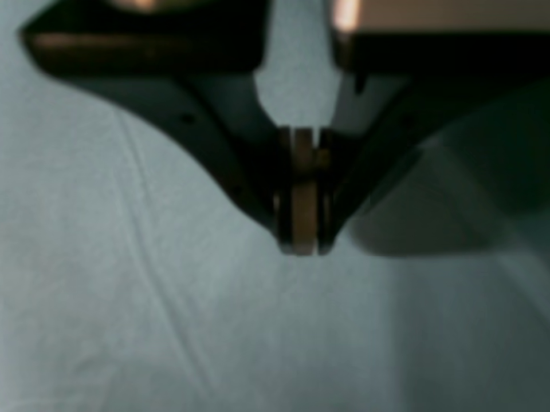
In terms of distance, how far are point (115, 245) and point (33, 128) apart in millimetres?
99

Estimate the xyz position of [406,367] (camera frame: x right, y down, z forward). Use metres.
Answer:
(0.056, 0.069, 0.129)

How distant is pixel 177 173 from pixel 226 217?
0.038 metres

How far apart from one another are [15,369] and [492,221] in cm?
29.8

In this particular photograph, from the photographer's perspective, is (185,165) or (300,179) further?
(185,165)

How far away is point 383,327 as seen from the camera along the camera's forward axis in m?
0.132

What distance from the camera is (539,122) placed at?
0.111m

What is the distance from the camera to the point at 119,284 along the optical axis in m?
0.186

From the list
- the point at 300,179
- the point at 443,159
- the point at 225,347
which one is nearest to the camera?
the point at 300,179

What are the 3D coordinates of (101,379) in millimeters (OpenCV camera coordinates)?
(-101, 102, 190)

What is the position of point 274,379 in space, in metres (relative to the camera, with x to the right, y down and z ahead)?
(0.000, 0.084, 0.151)

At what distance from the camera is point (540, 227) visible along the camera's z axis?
11.1cm

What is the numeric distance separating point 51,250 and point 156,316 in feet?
0.284

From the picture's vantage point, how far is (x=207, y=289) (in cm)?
16.5

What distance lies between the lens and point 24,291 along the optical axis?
215mm

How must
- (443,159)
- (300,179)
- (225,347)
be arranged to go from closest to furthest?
(300,179), (443,159), (225,347)

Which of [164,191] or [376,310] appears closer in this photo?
[376,310]

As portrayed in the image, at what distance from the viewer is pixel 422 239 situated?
126 mm

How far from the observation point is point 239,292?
0.158 metres

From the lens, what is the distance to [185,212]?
6.68 inches

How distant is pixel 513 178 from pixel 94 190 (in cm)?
21.3

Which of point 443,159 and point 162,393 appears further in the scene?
point 162,393

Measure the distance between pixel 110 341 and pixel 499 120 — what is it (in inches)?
8.89
